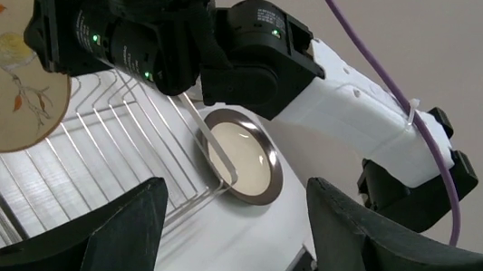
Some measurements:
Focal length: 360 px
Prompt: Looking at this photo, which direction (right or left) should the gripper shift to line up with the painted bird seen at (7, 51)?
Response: left

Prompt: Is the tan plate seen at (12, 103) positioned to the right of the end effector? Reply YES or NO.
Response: NO

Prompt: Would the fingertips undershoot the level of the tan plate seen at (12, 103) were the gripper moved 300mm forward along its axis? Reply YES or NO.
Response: NO

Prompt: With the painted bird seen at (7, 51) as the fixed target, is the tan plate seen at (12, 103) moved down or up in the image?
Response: up

